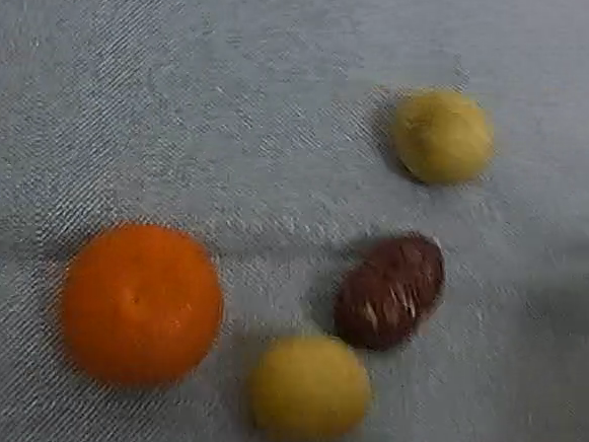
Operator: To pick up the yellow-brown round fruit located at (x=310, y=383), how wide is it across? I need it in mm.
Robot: 27 millimetres
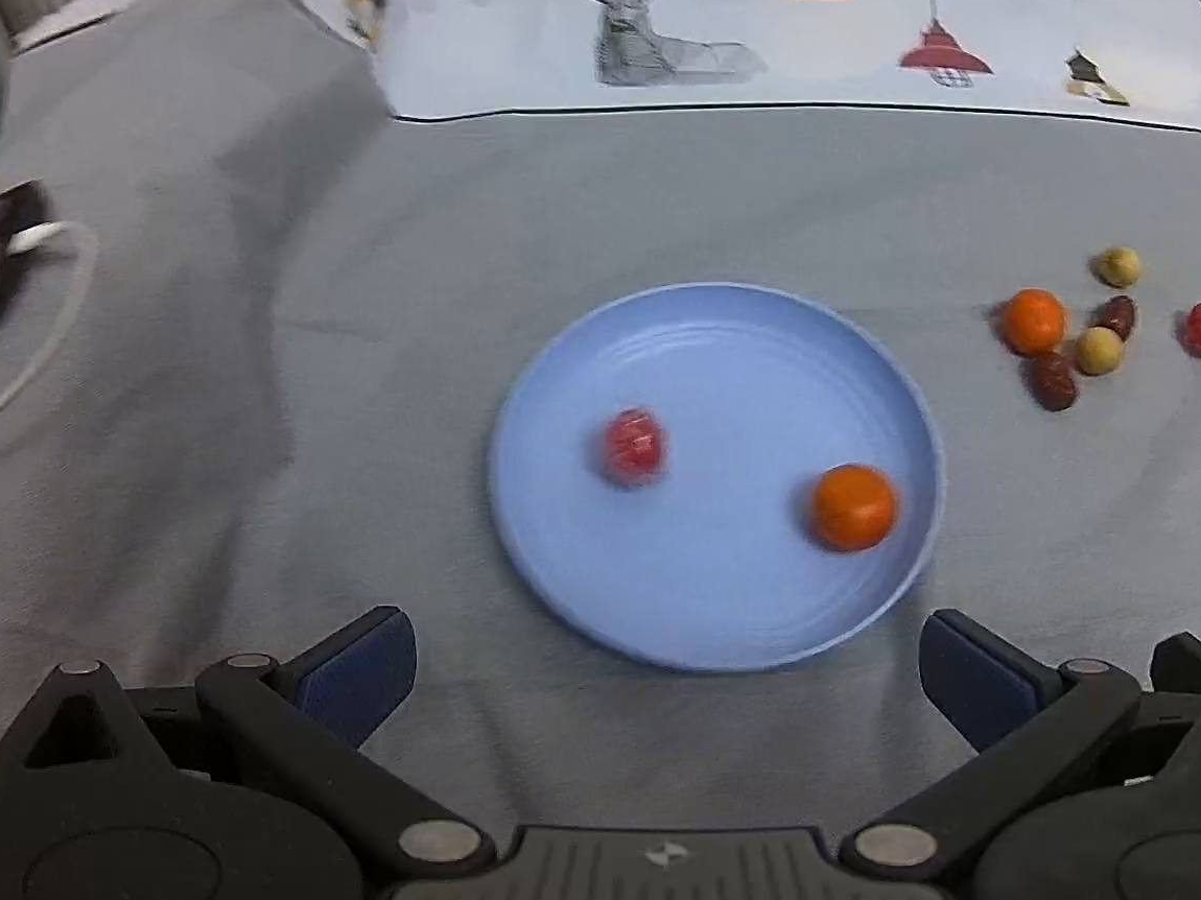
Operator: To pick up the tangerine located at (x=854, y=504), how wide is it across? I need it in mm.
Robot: 36 millimetres
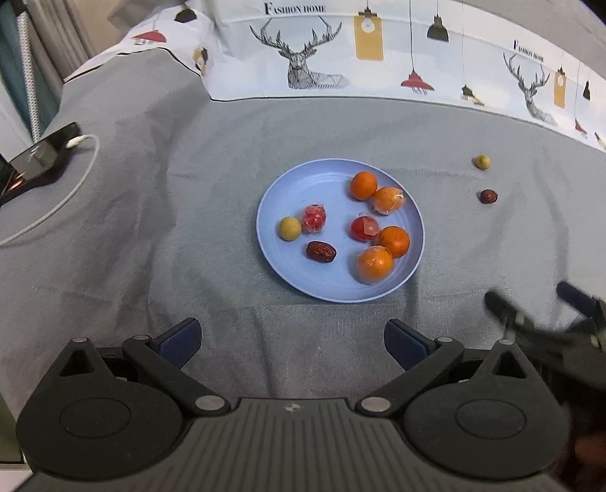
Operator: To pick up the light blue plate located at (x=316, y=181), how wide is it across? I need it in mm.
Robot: 195 millimetres
